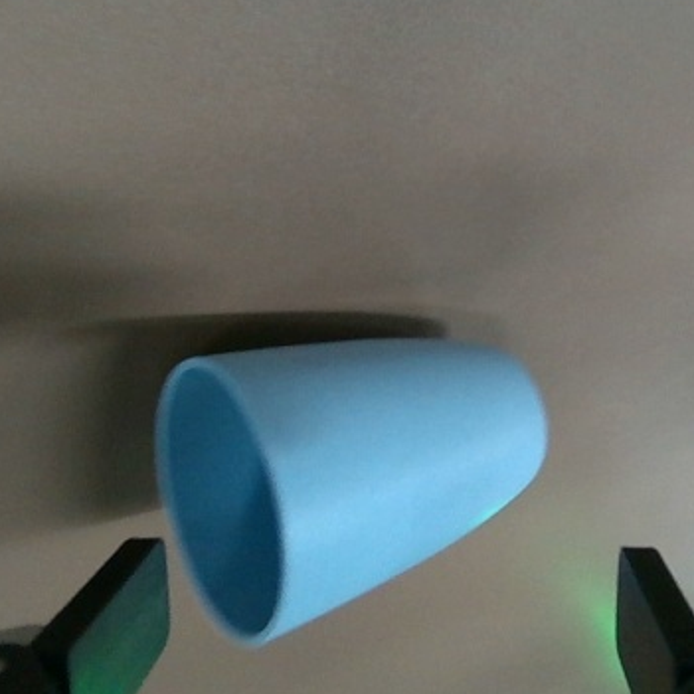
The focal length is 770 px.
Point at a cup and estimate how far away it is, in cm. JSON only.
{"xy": [323, 467], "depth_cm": 17.0}
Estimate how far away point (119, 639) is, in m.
0.131
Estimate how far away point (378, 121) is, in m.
0.199
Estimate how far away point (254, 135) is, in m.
0.183
